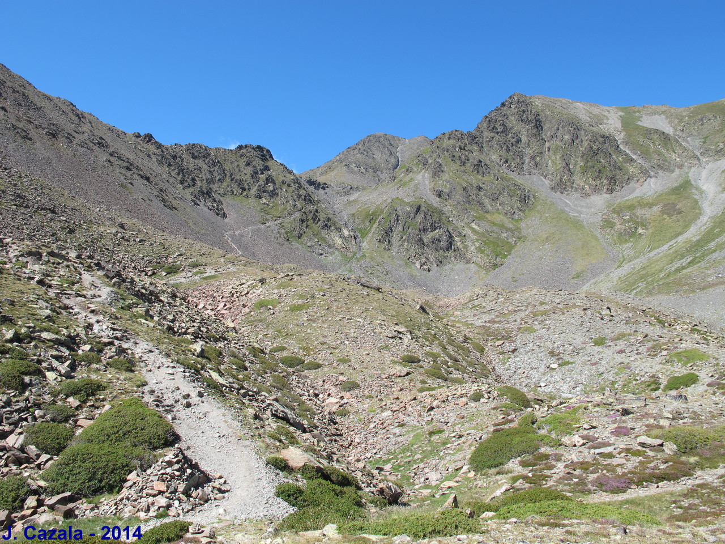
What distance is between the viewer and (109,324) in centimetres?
2434

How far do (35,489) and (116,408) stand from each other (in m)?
4.87

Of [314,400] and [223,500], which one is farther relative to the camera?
[314,400]

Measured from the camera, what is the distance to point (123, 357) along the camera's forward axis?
21703 mm

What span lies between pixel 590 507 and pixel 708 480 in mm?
5785

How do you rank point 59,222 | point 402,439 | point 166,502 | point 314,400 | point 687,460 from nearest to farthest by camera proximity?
point 166,502 → point 687,460 → point 402,439 → point 314,400 → point 59,222

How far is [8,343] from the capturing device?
18.2 metres

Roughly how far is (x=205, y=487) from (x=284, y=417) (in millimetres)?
9423

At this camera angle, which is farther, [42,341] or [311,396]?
[311,396]

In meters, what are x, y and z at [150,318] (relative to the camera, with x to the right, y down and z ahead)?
(-17.02, 3.70, 29.34)

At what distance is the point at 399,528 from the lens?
504 inches

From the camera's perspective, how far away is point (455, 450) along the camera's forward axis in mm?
23250

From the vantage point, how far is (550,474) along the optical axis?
705 inches

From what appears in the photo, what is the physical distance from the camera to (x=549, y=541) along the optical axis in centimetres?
1112

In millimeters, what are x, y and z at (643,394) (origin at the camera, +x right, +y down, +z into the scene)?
(27466, 11977, 35719)

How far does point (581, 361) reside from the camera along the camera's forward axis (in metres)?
46.6

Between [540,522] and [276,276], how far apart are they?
54.2m

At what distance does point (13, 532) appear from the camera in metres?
10.8

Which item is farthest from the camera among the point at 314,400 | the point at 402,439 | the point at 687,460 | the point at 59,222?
the point at 59,222

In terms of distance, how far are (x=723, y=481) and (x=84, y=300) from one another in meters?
37.1

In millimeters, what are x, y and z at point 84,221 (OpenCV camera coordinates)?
(-56689, -10344, 74625)

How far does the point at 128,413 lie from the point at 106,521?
5463mm

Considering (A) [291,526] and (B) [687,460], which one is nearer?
(A) [291,526]
